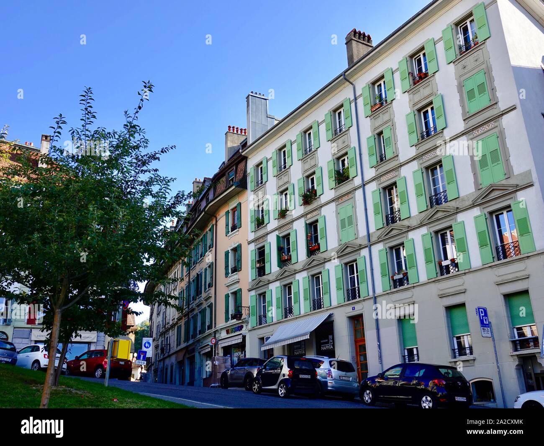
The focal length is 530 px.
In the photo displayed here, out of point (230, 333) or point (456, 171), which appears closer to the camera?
point (456, 171)

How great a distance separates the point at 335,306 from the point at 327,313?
2.19ft

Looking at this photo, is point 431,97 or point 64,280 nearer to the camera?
point 64,280

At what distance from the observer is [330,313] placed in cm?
2650

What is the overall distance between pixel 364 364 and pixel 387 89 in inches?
523

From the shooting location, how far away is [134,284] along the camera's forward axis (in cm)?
1395

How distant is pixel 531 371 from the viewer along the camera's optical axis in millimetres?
18000

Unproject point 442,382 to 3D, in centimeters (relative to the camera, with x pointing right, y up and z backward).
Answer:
(469, -441, -1459)

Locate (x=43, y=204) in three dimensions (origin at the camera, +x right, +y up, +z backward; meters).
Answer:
(-5.02, 0.41, -11.64)

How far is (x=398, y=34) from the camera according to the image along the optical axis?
2552 centimetres

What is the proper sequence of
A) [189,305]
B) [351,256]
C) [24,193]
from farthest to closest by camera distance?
[189,305], [351,256], [24,193]

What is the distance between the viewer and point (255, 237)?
3394 centimetres

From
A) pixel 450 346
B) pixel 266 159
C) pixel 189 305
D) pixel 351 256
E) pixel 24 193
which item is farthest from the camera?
pixel 189 305

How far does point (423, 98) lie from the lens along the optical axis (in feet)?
78.3

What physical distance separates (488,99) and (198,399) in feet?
51.7

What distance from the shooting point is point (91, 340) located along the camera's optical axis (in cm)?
4369

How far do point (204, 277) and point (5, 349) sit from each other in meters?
18.2

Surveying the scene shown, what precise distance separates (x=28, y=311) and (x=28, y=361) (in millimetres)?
15976

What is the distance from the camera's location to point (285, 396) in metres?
18.8

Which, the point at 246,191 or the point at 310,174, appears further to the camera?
the point at 246,191

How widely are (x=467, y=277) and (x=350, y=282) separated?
6987 millimetres

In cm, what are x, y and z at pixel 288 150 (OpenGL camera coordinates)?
(102, 445, -3272)

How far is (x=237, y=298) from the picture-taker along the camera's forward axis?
35.2 meters
